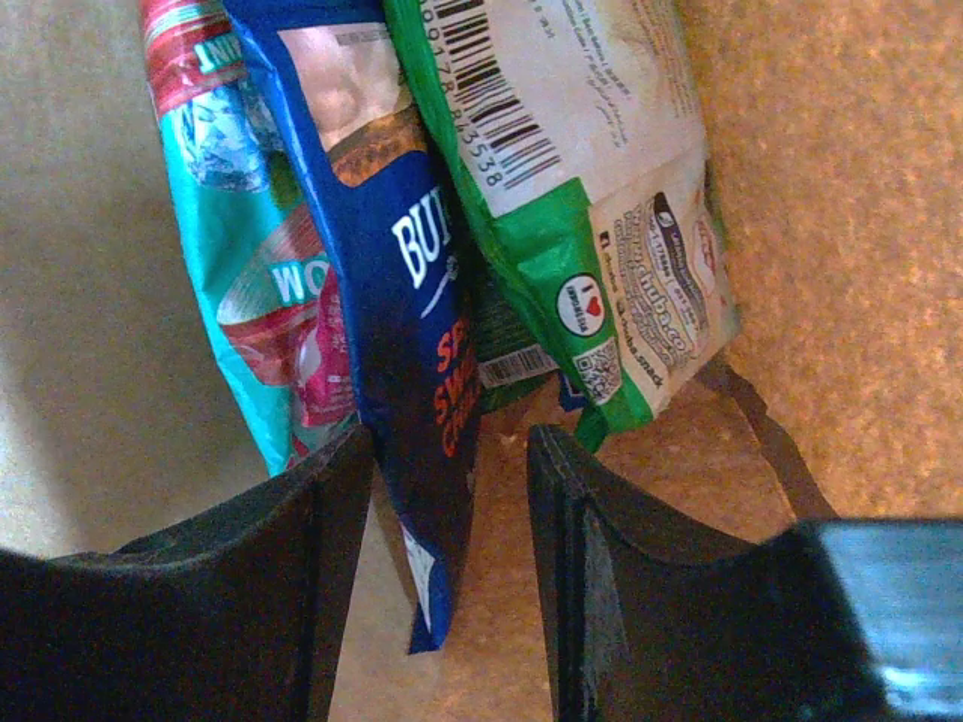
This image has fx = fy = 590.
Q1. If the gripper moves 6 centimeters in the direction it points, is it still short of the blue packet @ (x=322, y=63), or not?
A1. no

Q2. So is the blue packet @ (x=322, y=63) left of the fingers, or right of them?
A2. left

